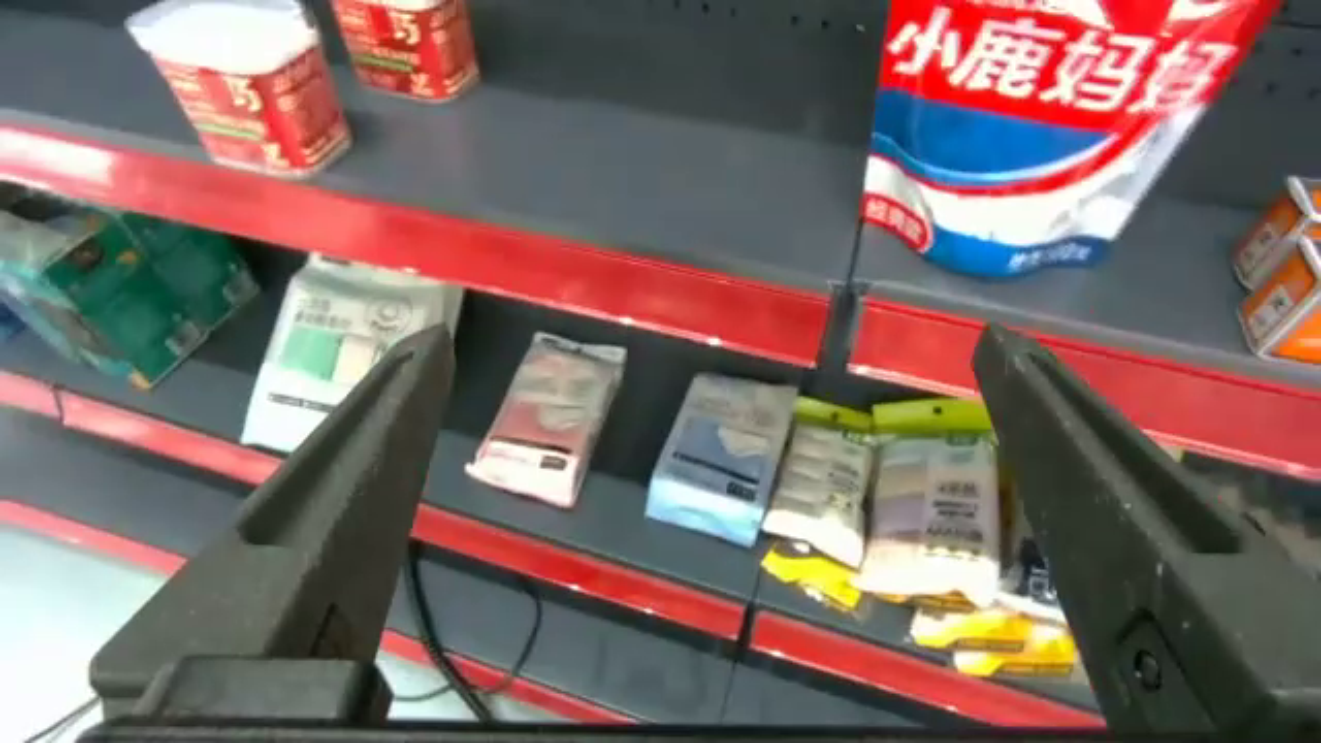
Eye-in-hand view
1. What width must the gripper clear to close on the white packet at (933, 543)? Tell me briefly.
11.0 cm wide.
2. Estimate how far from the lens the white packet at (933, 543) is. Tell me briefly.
Looks like 61.0 cm.
